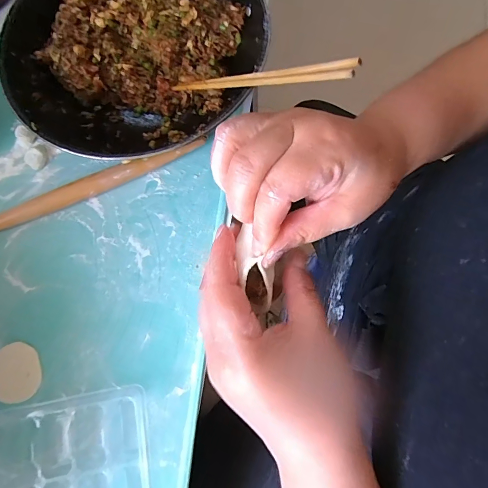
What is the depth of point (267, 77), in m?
0.371
